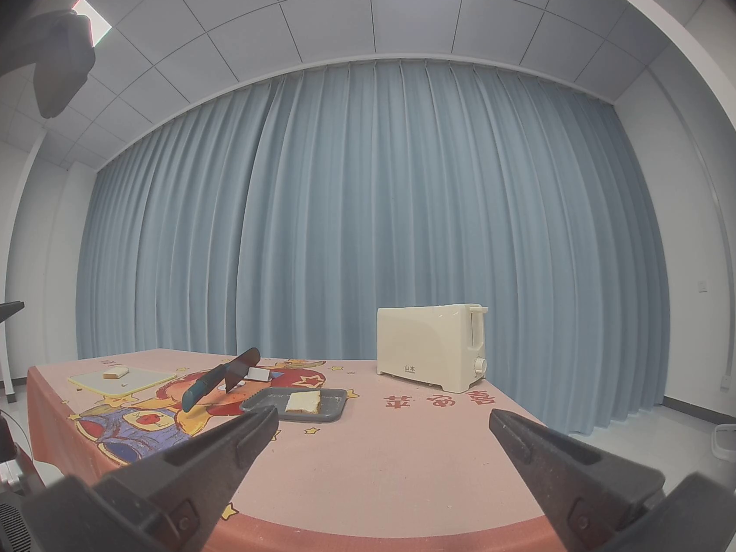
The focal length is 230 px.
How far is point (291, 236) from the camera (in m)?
1.281
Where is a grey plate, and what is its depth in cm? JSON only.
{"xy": [334, 398], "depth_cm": 36.4}
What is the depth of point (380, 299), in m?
1.188
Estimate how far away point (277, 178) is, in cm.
124.4
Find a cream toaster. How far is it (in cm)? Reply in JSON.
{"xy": [430, 345], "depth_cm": 42.2}
